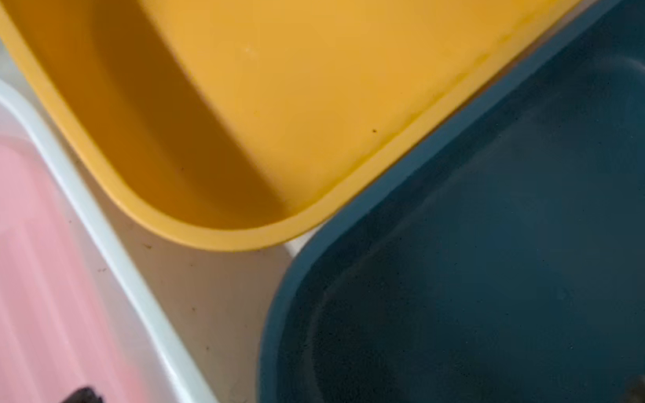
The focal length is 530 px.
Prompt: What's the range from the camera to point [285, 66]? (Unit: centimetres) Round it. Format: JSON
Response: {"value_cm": 23}

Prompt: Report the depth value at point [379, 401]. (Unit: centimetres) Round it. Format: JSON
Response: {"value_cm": 22}

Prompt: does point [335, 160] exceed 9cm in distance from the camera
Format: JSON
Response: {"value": true}

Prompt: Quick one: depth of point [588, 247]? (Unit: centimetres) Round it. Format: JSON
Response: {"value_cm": 23}

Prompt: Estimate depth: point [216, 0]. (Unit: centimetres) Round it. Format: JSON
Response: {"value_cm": 24}

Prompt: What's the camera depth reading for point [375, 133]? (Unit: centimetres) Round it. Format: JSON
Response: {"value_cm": 23}

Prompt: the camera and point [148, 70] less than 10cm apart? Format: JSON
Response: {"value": false}

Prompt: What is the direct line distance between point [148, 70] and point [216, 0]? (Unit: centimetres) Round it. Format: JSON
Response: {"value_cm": 4}

